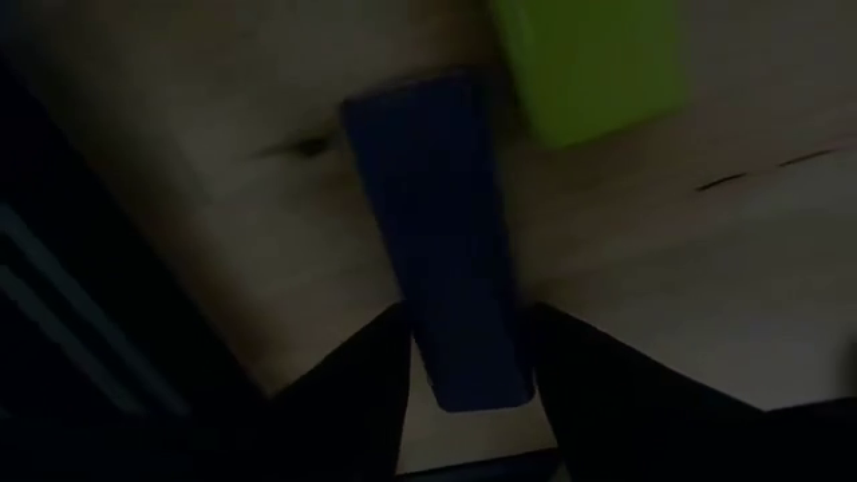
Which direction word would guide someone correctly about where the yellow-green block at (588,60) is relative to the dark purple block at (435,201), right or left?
right
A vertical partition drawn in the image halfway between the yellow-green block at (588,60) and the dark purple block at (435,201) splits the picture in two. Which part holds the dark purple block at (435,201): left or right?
left
